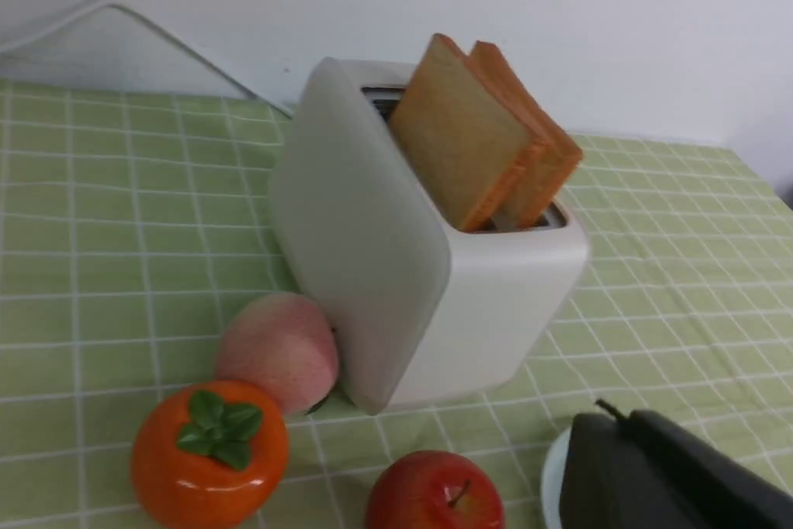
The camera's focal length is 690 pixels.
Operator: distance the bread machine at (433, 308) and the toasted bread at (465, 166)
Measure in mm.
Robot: Roughly 86 mm
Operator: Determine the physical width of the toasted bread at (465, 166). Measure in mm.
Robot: Roughly 69 mm
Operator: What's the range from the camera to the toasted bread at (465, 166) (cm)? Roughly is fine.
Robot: Roughly 40 cm
